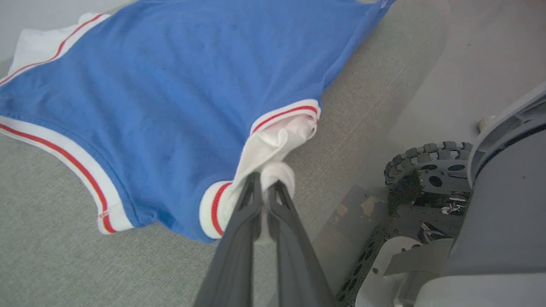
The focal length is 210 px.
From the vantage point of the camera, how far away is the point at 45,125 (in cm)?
20.0

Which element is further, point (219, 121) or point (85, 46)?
point (85, 46)

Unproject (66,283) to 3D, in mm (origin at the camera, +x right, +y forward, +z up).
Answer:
(-152, 146, -89)

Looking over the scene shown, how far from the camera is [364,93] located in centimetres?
25.5

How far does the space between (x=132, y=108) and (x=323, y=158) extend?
0.197 meters

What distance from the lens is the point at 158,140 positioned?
0.625ft

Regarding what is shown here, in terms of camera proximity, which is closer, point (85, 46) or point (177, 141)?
point (177, 141)

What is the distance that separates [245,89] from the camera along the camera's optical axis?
22.5 centimetres

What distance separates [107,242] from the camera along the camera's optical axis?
6.34 inches

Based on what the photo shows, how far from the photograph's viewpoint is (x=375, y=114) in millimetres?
247

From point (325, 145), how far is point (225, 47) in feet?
0.565

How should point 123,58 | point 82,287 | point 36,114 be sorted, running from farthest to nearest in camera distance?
point 123,58, point 36,114, point 82,287

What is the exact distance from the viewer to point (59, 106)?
0.210 metres

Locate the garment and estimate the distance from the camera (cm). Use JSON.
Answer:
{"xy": [170, 85], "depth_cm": 22.5}

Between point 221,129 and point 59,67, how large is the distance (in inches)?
8.71

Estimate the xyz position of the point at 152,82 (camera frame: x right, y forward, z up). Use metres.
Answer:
(-0.129, 0.227, 0.087)

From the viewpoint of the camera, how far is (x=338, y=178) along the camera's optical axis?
21.5 centimetres

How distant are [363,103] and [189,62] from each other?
0.211 metres
